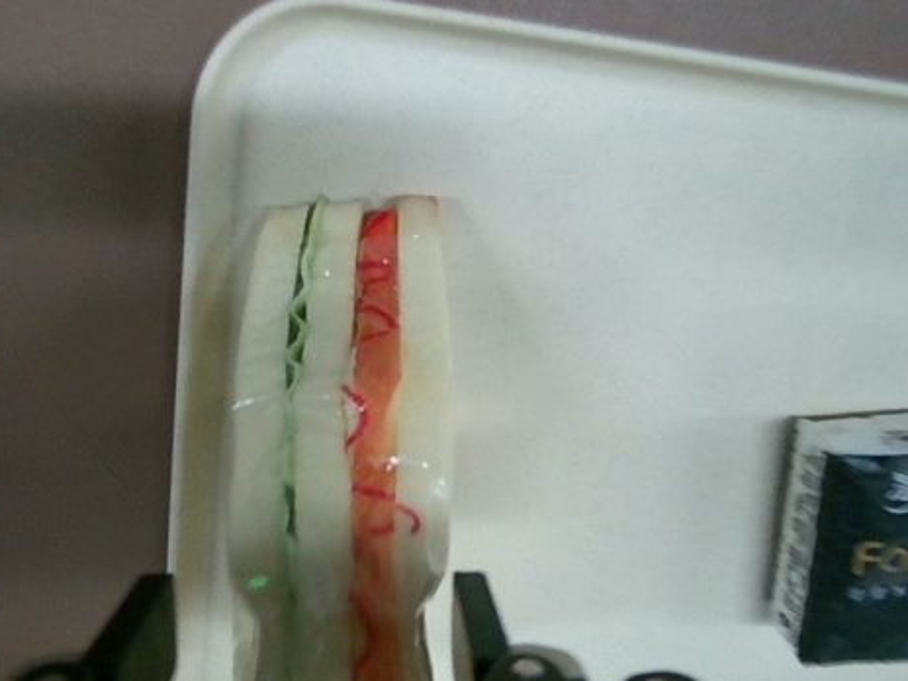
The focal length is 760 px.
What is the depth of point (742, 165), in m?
0.218
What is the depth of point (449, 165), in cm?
21.4
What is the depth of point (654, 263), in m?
0.224
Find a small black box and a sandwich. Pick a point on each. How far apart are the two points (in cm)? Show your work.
Small black box: pixel (891, 535), depth: about 21.6 cm
Sandwich: pixel (337, 476), depth: about 15.5 cm
Offset in the image plane: about 15.6 cm
Depth offset = 21.6 - 15.5 = 6.1 cm
Straight-line distance = sqrt(offset in the image plane^2 + depth offset^2) = sqrt(15.6^2 + 6.1^2) = 16.8 cm
